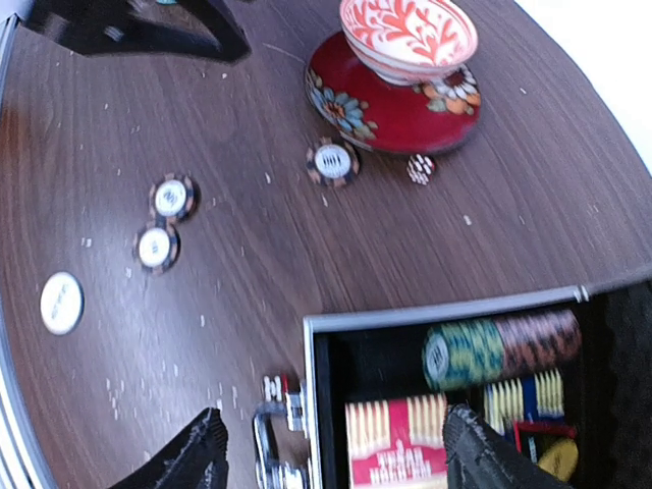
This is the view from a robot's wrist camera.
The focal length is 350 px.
(1) If you stood in front of the camera looking at it, would the yellow disc be on your right?
Solution: no
(2) Reading the photo left to right like a line of English text, do you come to the red saucer at pixel [429, 117] after or before the photo's centre?
Solution: after
(3) Would lifting the yellow disc straight up in the picture leave it on the right side of the image?
Solution: yes
